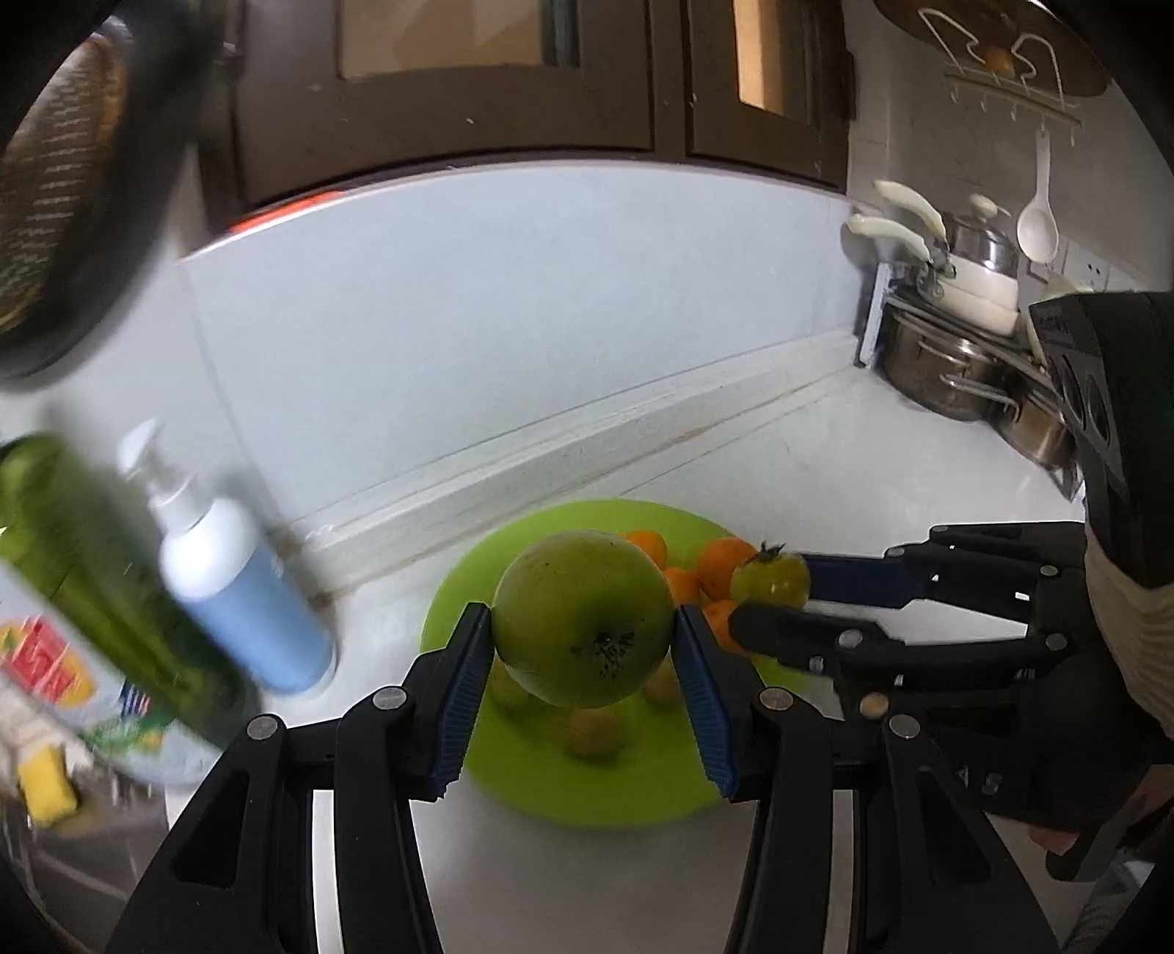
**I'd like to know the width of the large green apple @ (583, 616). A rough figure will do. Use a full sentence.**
The large green apple @ (583, 616) is roughly 5 centimeters across.

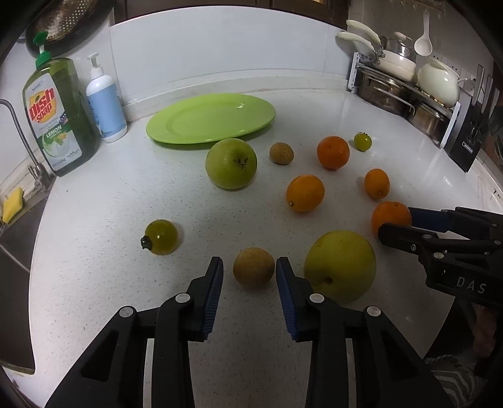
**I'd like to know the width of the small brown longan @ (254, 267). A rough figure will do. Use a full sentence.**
The small brown longan @ (254, 267) is roughly 3 centimeters across.

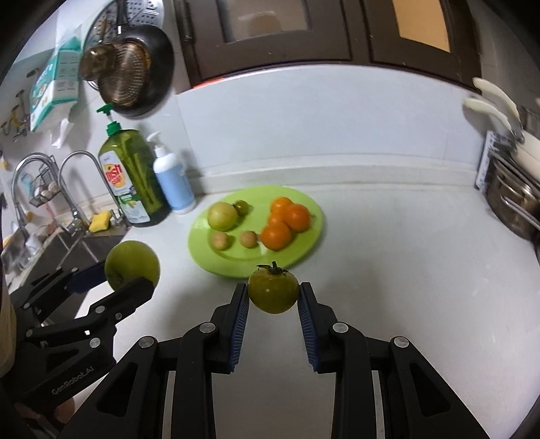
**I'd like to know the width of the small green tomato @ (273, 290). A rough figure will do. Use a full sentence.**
The small green tomato @ (273, 290) is roughly 3 centimeters across.

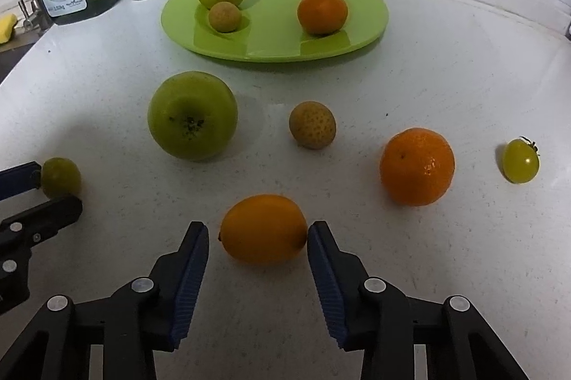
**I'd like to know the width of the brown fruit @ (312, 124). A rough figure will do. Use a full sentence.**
The brown fruit @ (312, 124) is roughly 3 centimeters across.

